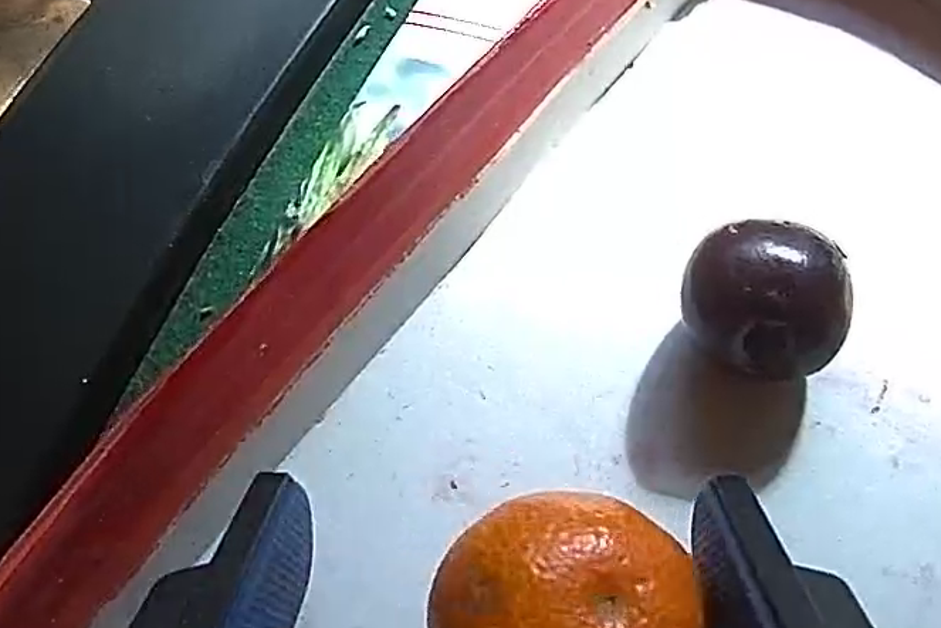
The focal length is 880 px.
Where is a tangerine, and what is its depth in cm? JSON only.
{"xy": [562, 623], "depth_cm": 9.3}
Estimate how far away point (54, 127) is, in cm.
17.0
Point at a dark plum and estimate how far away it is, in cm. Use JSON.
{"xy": [767, 289], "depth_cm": 12.3}
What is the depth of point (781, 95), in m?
0.168
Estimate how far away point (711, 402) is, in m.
0.138
